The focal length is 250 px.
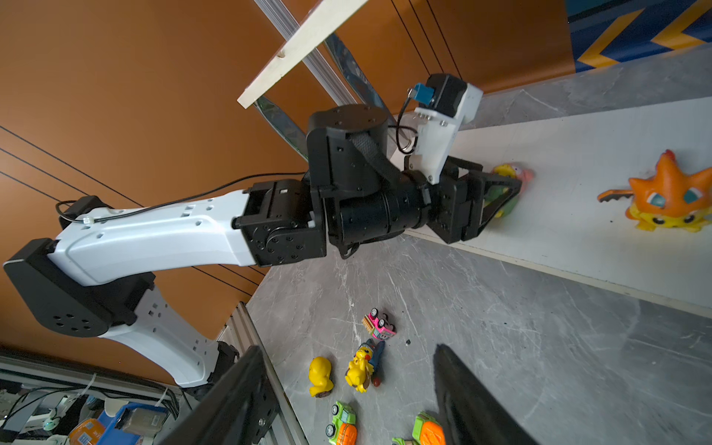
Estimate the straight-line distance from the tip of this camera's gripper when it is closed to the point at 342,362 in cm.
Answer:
38.0

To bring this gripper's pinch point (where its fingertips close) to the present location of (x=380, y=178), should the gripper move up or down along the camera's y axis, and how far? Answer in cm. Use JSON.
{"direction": "up", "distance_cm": 8.1}

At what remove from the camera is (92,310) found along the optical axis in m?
0.248

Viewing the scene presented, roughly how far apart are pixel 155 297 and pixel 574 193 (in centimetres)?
52.4

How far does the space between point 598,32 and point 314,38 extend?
500 mm

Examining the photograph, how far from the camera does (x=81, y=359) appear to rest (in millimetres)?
615

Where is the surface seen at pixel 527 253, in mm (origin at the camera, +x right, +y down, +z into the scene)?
(193, 38, 267)

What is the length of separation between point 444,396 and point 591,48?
1.937ft

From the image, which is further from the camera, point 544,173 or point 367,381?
point 367,381

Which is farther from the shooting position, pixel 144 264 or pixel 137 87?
pixel 137 87

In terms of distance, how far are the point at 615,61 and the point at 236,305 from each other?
1.023 meters

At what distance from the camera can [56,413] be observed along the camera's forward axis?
0.912 m

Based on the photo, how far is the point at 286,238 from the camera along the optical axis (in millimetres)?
229

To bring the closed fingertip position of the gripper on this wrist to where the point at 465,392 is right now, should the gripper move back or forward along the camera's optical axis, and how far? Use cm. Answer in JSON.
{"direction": "back", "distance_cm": 2.5}

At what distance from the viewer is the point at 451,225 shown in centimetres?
24.8

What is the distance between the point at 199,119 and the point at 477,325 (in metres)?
0.767

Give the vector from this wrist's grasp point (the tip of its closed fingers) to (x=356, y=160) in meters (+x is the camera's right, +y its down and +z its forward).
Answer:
(0.008, -0.091, 0.101)

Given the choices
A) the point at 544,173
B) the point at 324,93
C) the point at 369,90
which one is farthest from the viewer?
the point at 324,93

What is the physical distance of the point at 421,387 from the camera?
0.326 m

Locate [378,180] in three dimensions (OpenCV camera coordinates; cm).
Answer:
(2.7, -2.8, 21.6)

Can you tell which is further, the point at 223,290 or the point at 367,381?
the point at 223,290

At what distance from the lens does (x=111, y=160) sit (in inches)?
23.30

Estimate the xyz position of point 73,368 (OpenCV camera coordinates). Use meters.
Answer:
(-0.654, 0.343, 0.596)

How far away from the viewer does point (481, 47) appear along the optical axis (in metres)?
0.514

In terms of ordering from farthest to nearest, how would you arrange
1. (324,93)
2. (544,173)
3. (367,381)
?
(324,93), (367,381), (544,173)

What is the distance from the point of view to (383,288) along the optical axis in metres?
0.454

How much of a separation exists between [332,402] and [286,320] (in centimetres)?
23.5
